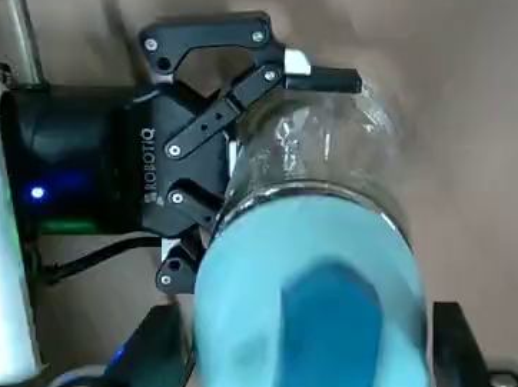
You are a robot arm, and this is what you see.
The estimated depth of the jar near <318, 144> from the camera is 196 millimetres.
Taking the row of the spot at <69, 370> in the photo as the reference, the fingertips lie above it.
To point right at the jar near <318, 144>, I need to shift 0 millimetres to the right and 43 millimetres up.
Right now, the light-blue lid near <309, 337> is 46 millimetres from the gripper tips.
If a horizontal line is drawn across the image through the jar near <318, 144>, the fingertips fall below it.
